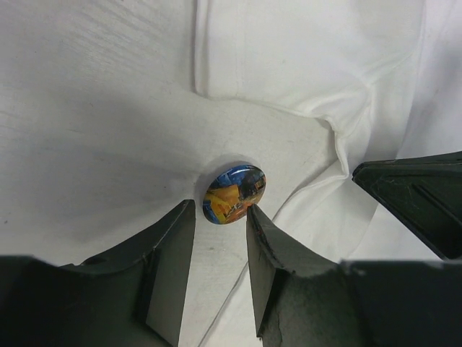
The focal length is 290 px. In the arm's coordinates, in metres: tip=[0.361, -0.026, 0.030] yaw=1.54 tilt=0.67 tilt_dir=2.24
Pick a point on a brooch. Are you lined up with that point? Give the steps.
Brooch: at (234, 194)
Going straight down, the gripper lands at: (210, 200)
Error right in the picture ≈ 0.014 m
Error up in the picture ≈ 0.000 m
Picture right, in the arm's axes = (cos(yaw), sin(yaw)) = (cos(1.54), sin(1.54)) = (0.031, 1.000)
Picture up, in the arm's axes = (-sin(yaw), cos(yaw)) = (-1.000, 0.031)
Move = error right × picture right + error up × picture up = 0.014 × (0.031, 1.000) + 0.000 × (-1.000, 0.031) = (0.000, 0.014) m
New position = tip + move = (0.361, -0.026) + (0.000, 0.014) = (0.361, -0.012) m
Length of the move = √(0.000² + 0.014²) = 0.014 m
Lined up (within 0.02 m)? 0.014 < 0.02, so yes
